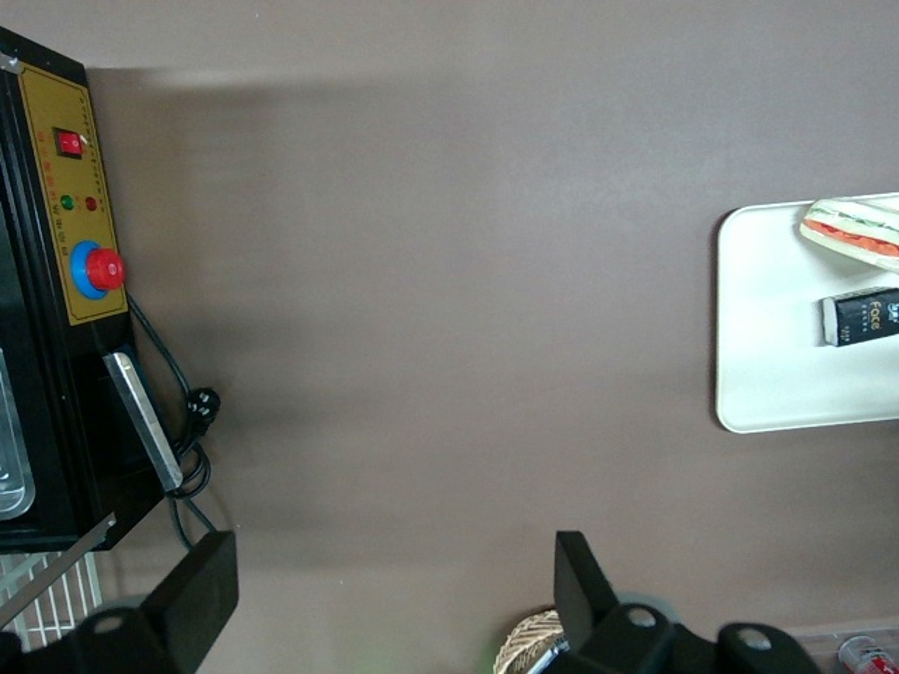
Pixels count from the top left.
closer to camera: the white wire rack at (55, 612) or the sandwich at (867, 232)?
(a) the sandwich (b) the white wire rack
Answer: a
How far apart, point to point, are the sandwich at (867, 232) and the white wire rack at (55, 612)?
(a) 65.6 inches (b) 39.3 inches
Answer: b
